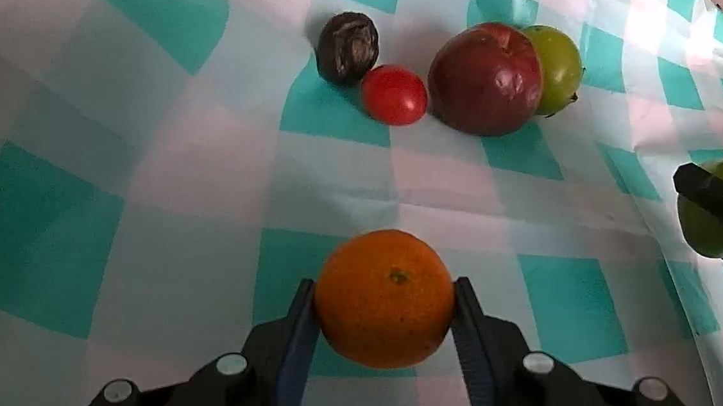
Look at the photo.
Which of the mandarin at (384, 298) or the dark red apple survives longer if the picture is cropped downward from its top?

The mandarin

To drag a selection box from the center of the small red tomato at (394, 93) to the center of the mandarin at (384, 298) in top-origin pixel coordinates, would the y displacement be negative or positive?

Positive

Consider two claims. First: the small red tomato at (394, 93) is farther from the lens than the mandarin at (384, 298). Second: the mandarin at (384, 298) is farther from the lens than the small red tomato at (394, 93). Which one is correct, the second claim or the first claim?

The first claim

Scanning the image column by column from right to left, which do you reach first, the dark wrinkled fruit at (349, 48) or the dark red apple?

The dark red apple

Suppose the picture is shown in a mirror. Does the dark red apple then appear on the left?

Yes

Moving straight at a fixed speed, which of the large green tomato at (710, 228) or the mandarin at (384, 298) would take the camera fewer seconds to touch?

The mandarin

